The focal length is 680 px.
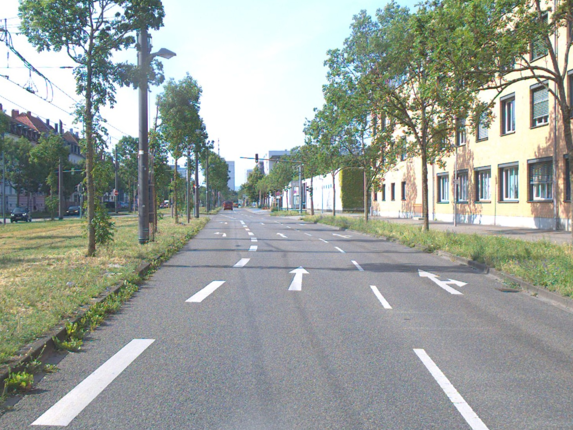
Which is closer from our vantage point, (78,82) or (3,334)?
(3,334)

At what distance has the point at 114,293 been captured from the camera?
1052cm

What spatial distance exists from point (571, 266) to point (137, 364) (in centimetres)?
1163

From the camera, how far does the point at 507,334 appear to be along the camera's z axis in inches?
335

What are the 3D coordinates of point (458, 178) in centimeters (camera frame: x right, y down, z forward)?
(1158, -233, 4575)

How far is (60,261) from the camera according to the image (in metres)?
15.9

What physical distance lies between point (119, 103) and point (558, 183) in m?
22.3

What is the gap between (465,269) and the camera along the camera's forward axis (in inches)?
692

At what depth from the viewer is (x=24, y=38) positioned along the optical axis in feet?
52.9

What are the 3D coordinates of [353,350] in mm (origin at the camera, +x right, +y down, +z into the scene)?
(734, 1410, 7436)

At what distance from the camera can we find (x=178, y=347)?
7.45 meters

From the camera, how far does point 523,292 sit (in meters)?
13.2

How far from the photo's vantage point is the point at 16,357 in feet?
20.3

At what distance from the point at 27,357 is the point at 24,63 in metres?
19.9

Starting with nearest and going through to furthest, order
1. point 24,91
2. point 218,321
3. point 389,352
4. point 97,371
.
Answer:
point 97,371
point 389,352
point 218,321
point 24,91

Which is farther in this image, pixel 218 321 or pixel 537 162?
pixel 537 162

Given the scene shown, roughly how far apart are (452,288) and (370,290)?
178 cm

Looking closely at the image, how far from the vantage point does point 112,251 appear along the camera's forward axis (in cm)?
1981

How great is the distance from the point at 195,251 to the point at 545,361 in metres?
16.5

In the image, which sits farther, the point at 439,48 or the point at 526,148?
the point at 526,148

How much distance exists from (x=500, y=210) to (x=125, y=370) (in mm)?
34343

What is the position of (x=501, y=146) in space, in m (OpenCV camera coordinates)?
(11.95, -3.61, 37.78)

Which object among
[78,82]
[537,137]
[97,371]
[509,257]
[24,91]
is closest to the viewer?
[97,371]
